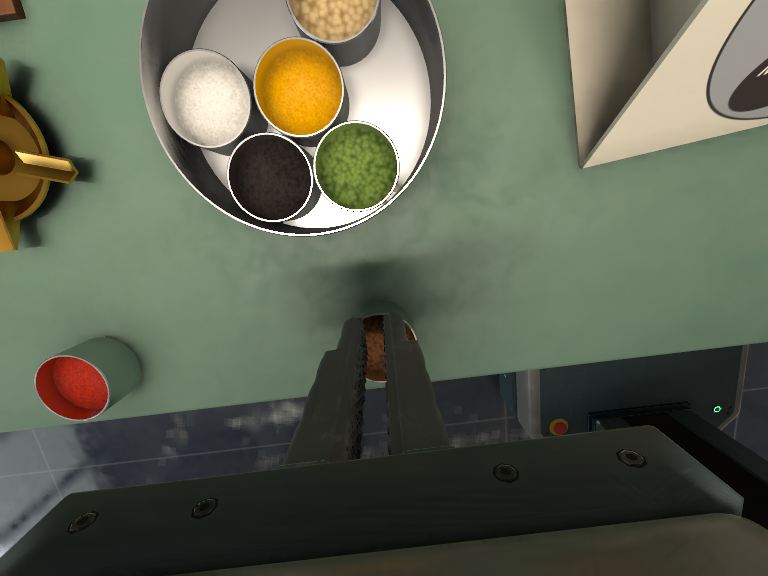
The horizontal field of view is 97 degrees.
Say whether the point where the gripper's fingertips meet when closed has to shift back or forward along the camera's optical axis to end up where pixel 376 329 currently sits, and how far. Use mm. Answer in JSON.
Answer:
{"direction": "forward", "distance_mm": 63}

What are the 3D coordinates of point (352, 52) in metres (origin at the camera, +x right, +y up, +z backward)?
(-0.021, 0.156, -0.224)

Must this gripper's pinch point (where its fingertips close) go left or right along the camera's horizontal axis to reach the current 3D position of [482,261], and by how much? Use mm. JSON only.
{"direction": "right", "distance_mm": 88}

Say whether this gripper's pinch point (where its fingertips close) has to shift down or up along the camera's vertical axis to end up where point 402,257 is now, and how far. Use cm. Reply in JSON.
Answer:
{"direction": "up", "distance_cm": 5.4}

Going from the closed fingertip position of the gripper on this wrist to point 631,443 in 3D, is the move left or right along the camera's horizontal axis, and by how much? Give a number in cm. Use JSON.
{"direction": "right", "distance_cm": 5.5}

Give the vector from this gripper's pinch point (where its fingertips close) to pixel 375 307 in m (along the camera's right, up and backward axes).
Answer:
(-0.001, 0.013, -0.062)

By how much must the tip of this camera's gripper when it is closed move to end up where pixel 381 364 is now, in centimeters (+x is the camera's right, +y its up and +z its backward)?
(0.3, -3.5, -7.1)

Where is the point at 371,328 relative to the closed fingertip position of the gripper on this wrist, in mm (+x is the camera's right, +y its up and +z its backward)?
(-5, -4, -63)

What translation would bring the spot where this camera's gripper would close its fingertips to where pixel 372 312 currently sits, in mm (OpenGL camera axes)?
(-3, 10, -51)

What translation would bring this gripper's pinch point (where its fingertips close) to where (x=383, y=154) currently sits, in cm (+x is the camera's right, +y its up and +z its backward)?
(0.5, 12.1, -3.0)

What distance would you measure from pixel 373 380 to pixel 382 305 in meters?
0.059

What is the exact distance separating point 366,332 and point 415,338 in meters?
0.040

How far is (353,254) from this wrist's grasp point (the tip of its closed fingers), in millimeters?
96

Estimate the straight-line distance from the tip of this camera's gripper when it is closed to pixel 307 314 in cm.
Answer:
10.6

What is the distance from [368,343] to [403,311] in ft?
0.127

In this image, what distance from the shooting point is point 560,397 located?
0.853 meters

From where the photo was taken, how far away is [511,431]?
3.851ft

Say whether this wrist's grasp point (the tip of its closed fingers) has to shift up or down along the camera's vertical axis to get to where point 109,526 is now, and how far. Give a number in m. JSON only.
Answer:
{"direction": "down", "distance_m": 0.017}

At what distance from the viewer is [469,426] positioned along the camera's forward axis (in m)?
1.167

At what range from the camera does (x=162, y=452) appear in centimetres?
117.7
